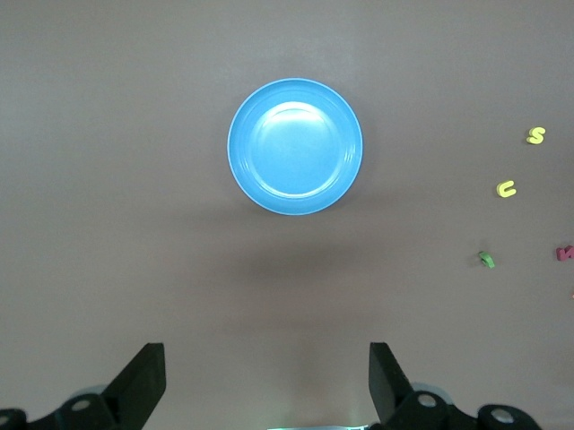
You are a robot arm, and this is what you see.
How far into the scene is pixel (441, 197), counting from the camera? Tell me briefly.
About 21.6 inches from the camera.
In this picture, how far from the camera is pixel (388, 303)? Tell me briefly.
About 23.3 inches.
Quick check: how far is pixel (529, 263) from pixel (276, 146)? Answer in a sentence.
My estimate is 18.2 inches.
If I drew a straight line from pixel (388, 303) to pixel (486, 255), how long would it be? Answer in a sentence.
That's roughly 6.9 inches.
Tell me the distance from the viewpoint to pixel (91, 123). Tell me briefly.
20.6 inches.
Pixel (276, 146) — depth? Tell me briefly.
Approximately 20.6 inches.
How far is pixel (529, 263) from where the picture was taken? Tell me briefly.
Around 22.6 inches.
